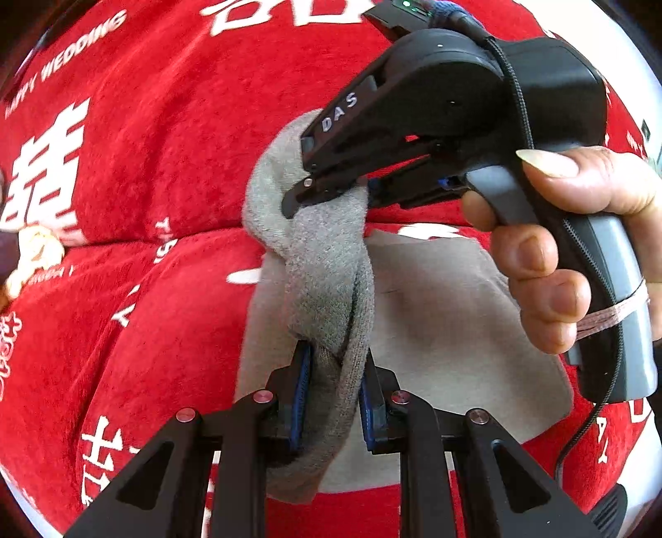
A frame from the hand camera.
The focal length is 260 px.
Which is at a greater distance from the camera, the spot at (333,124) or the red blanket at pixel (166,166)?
The red blanket at pixel (166,166)
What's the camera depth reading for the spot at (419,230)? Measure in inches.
14.8 in
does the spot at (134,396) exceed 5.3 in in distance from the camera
Yes
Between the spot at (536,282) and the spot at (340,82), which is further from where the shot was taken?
The spot at (340,82)
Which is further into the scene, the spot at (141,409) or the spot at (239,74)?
The spot at (239,74)
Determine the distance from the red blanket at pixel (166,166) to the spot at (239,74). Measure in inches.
6.2 in
